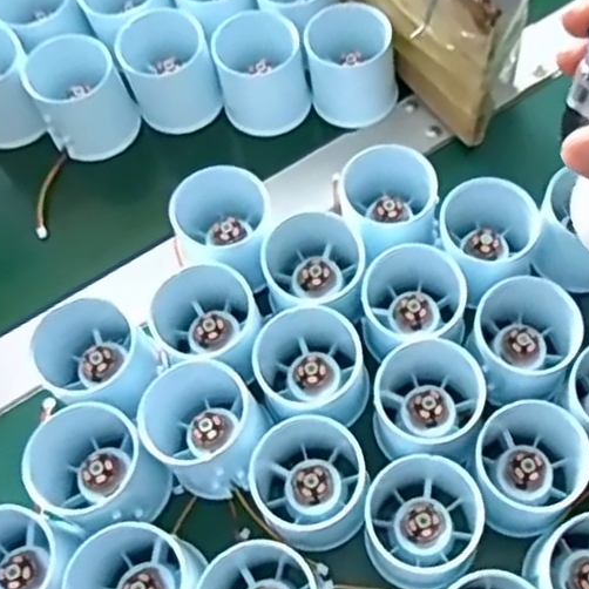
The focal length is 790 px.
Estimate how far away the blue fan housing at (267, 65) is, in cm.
48.8
